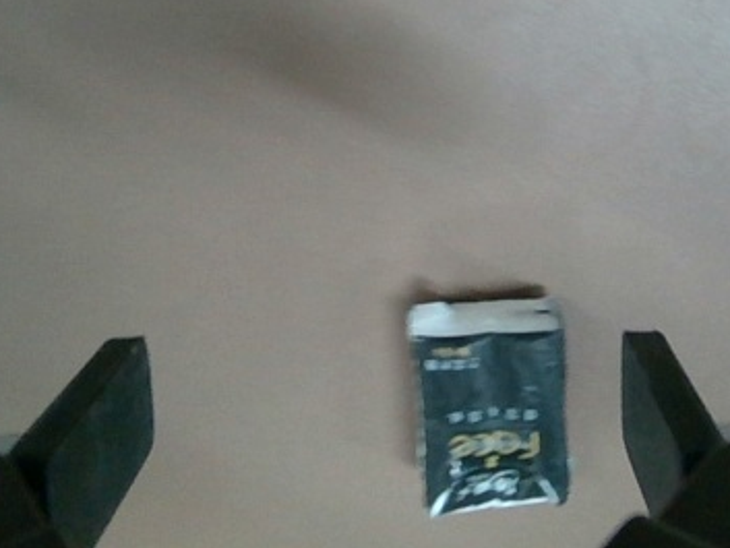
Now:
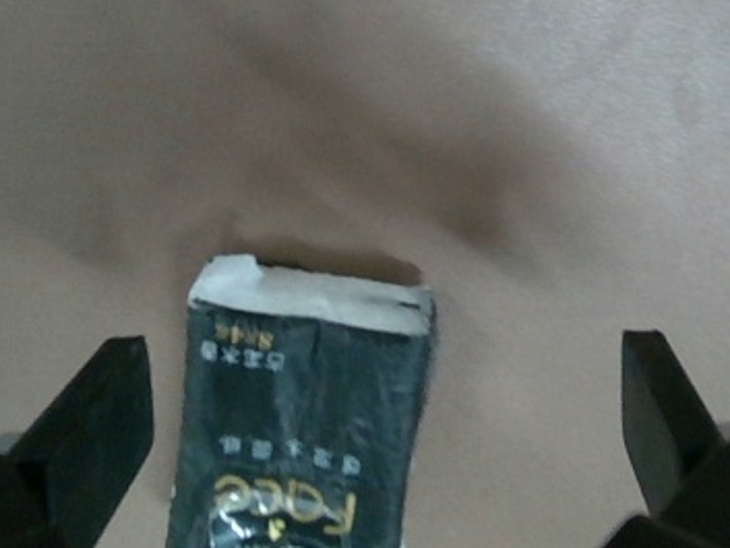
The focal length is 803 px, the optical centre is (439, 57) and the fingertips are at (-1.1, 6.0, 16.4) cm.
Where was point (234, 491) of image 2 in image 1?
[462, 444]
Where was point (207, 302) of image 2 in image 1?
[423, 336]
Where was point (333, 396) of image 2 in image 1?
[512, 376]
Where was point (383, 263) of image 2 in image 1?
[520, 287]
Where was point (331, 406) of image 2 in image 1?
[511, 382]
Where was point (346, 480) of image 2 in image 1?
[528, 424]
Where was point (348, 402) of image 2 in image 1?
[521, 378]
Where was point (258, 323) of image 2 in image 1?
[457, 342]
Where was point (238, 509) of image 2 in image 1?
[466, 454]
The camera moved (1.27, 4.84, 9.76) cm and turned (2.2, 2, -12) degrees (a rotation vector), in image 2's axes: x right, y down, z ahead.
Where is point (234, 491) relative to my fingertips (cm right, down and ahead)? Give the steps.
Match in image 1: (462, 444)
Lens distortion: small
Corrected for the turn = (462, 444) rotated by (-2.2, -2, 12) degrees = (348, 476)
Disparity in x = 348 - 234 = 114 px
Pixels from centre = 348 - 439 = -91 px
Depth = (focal length * move right - pixels from centre * move ahead) / disparity = (803 * 1.27 - (-91) * 9.76) / 114 = (1019.81 - (-888.16)) / 114 = 1907.97 / 114 = 16.7 cm
Right of the camera = (x - centre x) * depth / focal length = (234 - 439) * 16.7 / 803 = -4.3 cm
Down from the camera = (y - centre y) * depth / focal length = (491 - 57) * 16.7 / 803 = 9.0 cm
From the fingertips = (right, down, depth) - fingertips = (-4.3, 9.0, 16.7) - (-1.1, 6.0, 16.4) = (-3.2, 3.0, 0.3) cm
Between the fingers? no
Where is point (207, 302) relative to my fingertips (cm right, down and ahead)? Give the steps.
Match in image 1: (423, 336)
Lens distortion: small
Corrected for the turn = (423, 336) rotated by (-2.2, -2, 12) degrees = (333, 359)
Disparity in x = 333 - 207 = 126 px
Pixels from centre = 333 - 439 = -106 px
Depth = (focal length * move right - pixels from centre * move ahead) / disparity = (803 * 1.27 - (-106) * 9.76) / 126 = (1019.81 - (-1034.56)) / 126 = 2054.37 / 126 = 16.3 cm
Right of the camera = (x - centre x) * depth / focal length = (207 - 439) * 16.3 / 803 = -4.7 cm
Down from the camera = (y - centre y) * depth / focal length = (302 - 57) * 16.3 / 803 = 5.0 cm
From the fingertips = (right, down, depth) - fingertips = (-4.7, 5.0, 16.3) - (-1.1, 6.0, 16.4) = (-3.6, -1.0, -0.1) cm
Between the fingers? maybe
